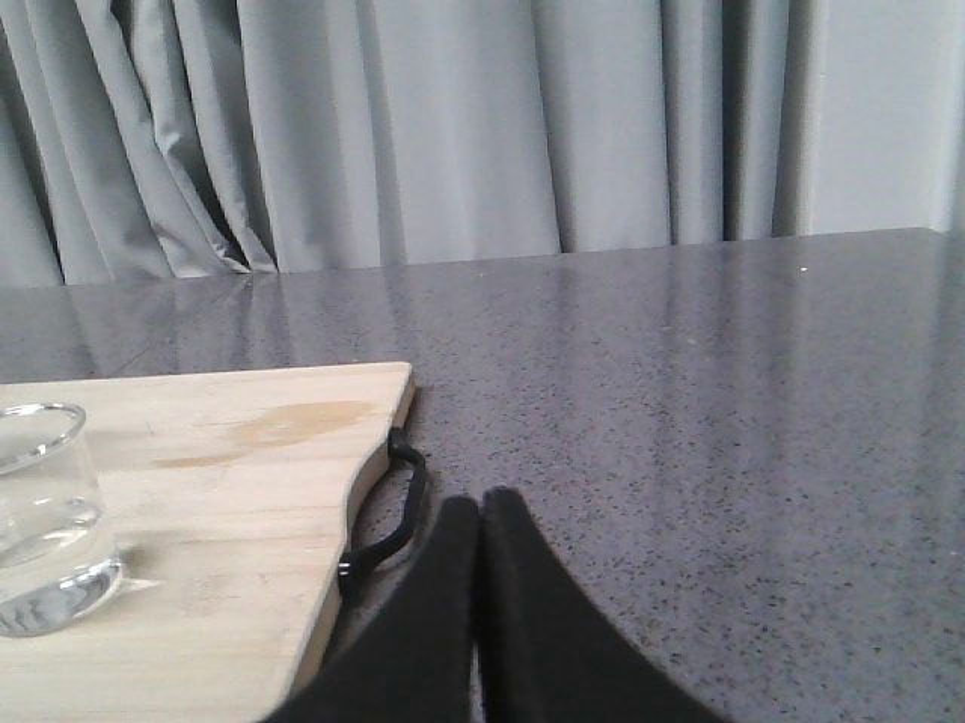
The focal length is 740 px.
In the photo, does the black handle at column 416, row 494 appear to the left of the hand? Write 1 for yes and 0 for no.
1
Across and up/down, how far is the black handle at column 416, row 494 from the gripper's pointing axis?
You'd move 28 mm to the left and 99 mm down.
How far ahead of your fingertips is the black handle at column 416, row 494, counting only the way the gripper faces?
Something like 173 mm.
